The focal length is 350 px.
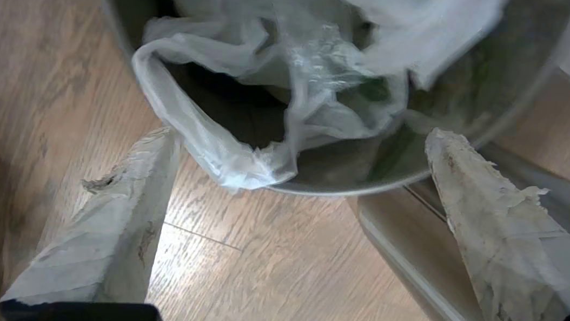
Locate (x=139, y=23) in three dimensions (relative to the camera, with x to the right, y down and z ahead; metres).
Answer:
(-0.058, -0.055, 0.137)

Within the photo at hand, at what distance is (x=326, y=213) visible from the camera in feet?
1.695

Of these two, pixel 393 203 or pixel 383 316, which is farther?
pixel 383 316

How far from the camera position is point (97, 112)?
40.8cm

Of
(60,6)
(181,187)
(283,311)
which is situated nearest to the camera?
(60,6)

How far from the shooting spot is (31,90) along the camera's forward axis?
386 mm

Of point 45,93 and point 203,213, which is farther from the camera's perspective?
point 203,213

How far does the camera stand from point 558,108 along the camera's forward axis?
1.756 feet

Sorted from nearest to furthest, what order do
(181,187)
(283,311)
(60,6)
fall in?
(60,6) < (181,187) < (283,311)

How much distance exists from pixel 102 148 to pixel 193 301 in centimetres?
27.0

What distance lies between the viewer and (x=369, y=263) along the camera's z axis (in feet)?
1.854

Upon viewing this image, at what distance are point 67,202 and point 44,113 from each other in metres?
0.117

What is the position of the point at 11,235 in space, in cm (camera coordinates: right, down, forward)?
(-35.7, 9.7, 44.2)

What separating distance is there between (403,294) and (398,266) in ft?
0.660

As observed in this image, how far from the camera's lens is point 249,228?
50.4cm

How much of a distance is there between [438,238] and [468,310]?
74 mm

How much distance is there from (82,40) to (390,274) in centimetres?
55.2

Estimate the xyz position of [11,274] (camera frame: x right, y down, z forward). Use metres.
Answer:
(-0.373, 0.155, 0.463)

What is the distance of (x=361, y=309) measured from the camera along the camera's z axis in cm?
59.6

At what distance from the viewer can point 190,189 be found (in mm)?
467

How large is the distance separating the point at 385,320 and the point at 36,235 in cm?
56.1

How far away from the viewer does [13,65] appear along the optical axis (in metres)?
0.374
